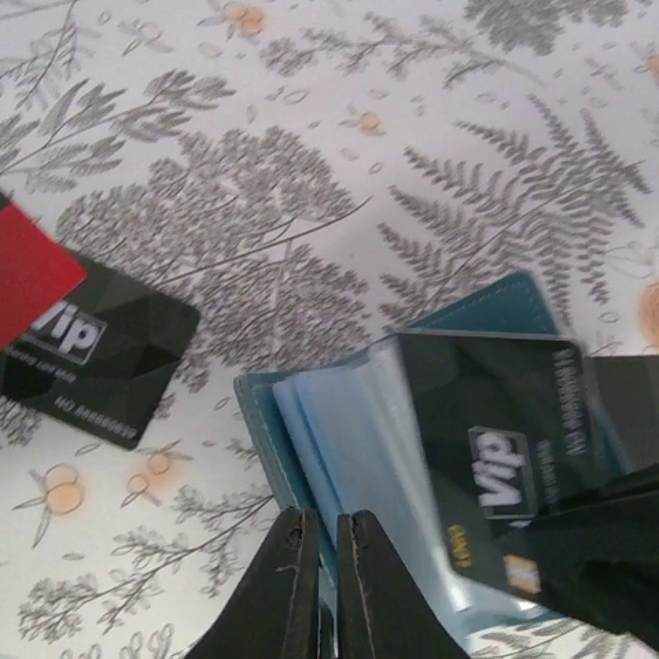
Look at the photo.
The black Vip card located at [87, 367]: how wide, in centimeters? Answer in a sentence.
Side to side, the width of the black Vip card located at [87, 367] is about 4.8 centimeters.

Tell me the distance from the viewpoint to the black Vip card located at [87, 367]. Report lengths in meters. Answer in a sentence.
In camera coordinates, the black Vip card located at [87, 367] has a depth of 0.196 meters.

